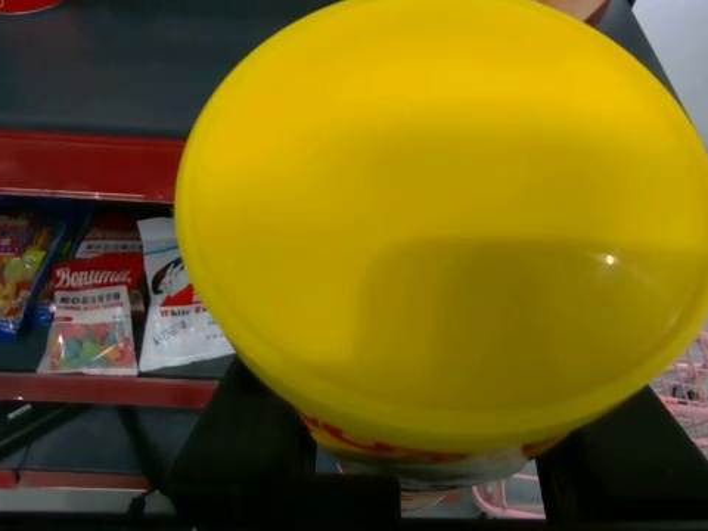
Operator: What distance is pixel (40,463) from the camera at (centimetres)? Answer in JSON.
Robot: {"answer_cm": 97.3}
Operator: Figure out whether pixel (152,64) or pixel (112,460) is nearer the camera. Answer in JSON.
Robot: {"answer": "pixel (152,64)"}
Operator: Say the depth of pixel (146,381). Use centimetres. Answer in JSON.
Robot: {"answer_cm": 65.4}
